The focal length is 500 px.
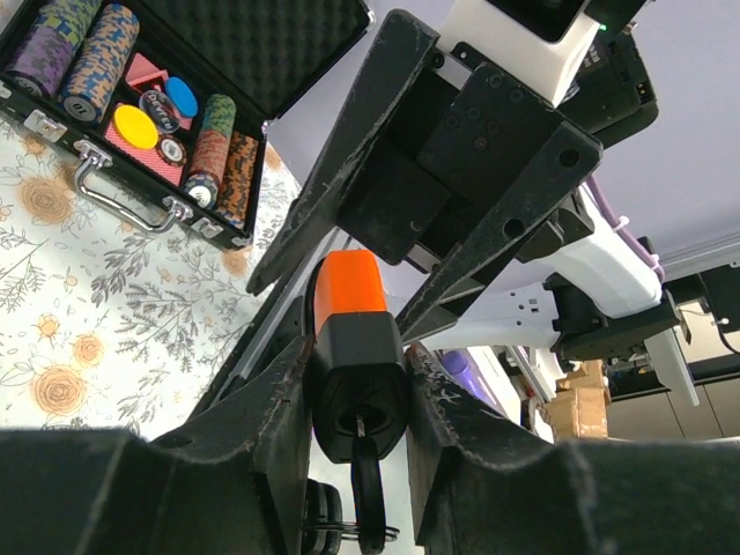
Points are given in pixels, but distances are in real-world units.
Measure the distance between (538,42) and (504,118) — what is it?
31 millimetres

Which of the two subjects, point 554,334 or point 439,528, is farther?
point 554,334

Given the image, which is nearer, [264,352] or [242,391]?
[242,391]

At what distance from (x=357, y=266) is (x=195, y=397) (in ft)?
1.418

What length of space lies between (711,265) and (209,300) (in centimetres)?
71.8

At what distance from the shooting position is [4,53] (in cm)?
42.8

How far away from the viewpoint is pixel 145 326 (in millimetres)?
485

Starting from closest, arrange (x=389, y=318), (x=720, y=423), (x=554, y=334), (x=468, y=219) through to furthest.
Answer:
1. (x=389, y=318)
2. (x=468, y=219)
3. (x=554, y=334)
4. (x=720, y=423)

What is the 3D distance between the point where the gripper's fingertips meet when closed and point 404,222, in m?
0.099

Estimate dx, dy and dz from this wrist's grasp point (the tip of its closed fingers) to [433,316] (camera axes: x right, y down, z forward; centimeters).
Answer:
(3.2, -0.3, 7.5)

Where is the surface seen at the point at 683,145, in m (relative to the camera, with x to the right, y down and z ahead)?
(0.424, -0.179, 0.672)

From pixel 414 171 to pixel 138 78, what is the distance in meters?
0.484

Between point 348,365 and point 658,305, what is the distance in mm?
464

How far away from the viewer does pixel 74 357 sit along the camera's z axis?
41.9 cm

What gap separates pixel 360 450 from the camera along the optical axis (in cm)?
11.2

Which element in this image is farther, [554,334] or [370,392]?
[554,334]

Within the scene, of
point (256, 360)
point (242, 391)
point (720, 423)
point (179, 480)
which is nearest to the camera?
point (179, 480)

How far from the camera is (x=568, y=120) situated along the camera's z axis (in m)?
0.189

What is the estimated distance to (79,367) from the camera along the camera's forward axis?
1.374 ft

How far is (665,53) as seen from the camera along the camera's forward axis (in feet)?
2.015

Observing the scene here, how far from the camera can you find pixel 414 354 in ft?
0.404

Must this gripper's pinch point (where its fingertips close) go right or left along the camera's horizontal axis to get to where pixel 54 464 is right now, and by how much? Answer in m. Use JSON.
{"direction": "left", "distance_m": 0.017}

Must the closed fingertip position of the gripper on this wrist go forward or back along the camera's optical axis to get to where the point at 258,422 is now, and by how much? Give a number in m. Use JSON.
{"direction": "back", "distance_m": 0.068}

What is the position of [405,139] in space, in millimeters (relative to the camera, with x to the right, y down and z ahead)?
(16, -61, 222)

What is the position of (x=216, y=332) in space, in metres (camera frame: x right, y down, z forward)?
(-0.173, 0.062, 0.559)

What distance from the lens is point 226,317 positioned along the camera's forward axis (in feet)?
1.894

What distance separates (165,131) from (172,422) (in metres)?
0.323
